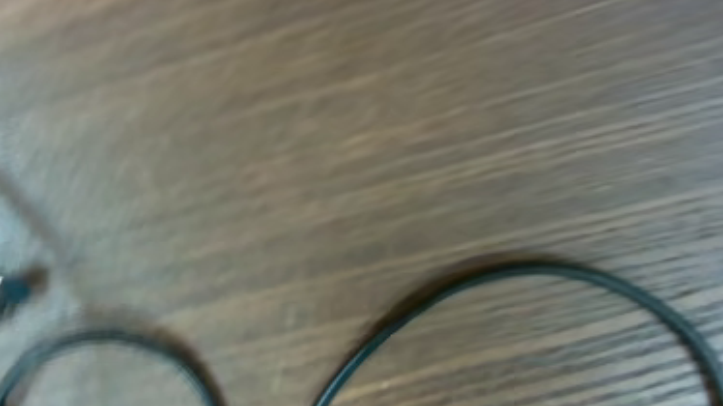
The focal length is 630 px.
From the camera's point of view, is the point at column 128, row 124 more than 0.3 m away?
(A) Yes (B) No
B
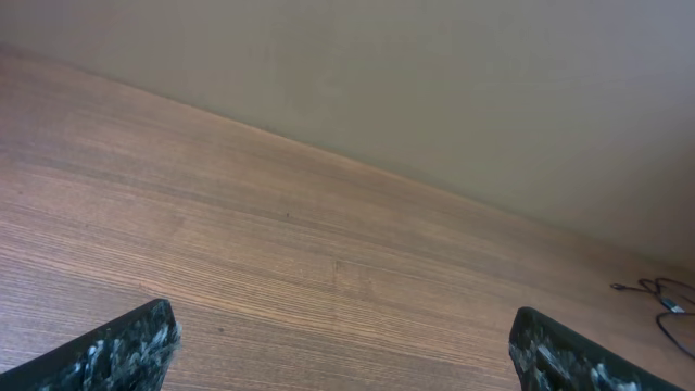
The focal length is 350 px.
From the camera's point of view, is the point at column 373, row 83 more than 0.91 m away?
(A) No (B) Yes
A
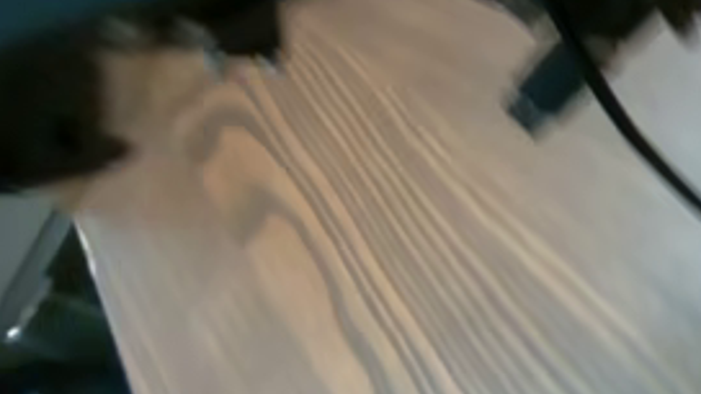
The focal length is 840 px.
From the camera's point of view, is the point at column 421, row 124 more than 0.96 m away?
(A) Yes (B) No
B
